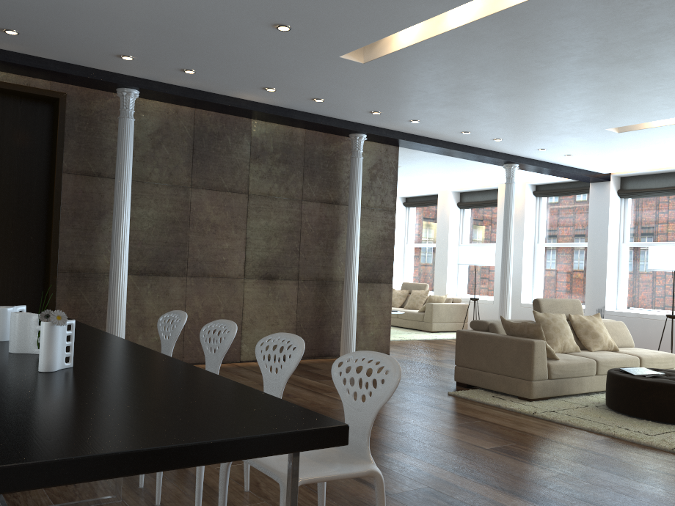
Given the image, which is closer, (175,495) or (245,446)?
(245,446)

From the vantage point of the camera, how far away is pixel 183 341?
728 centimetres

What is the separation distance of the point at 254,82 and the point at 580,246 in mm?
7780

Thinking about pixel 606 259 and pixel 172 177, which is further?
pixel 606 259

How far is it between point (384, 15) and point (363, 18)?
0.53 ft

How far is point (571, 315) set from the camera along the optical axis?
24.1ft

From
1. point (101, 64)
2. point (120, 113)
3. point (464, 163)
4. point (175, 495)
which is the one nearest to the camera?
point (175, 495)

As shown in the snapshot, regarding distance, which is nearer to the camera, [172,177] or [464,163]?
[172,177]

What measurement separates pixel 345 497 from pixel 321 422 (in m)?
1.68

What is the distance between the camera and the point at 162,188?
7130mm

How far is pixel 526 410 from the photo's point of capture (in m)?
5.63

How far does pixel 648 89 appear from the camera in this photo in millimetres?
6192

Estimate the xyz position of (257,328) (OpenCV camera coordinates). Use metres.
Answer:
(-0.96, 0.91, 7.82)

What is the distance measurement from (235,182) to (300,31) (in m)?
2.87

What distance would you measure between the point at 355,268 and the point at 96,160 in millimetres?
3336

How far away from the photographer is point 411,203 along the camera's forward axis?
1574 cm

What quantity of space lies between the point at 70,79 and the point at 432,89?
11.7ft

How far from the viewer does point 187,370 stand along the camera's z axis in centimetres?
259

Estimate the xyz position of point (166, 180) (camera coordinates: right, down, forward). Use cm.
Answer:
(-189, -79, 715)

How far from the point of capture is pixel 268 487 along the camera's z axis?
3.41 m

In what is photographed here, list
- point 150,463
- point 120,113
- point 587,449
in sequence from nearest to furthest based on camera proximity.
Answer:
1. point 150,463
2. point 587,449
3. point 120,113

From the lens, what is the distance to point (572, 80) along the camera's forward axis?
6005mm

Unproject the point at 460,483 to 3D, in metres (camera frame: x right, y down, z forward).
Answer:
(0.69, 1.29, 3.63)
